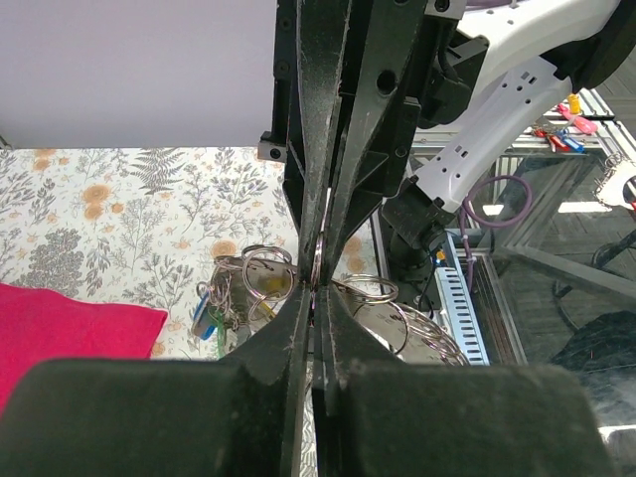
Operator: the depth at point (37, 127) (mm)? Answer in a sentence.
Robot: The z-distance from the camera to point (37, 127) is 747 mm.
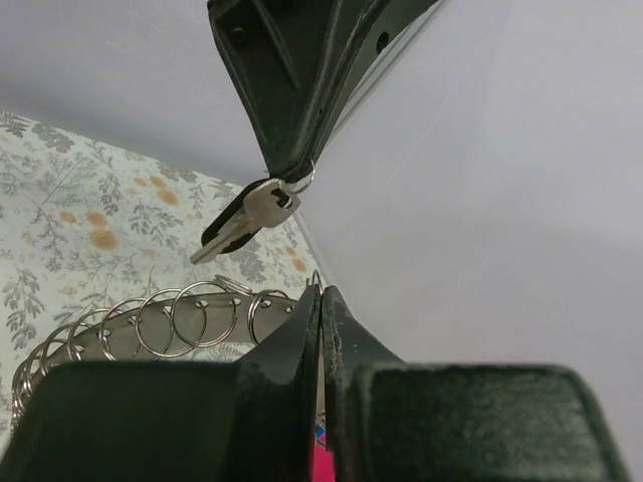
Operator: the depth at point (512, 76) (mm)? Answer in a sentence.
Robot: The z-distance from the camera to point (512, 76) is 706 mm.
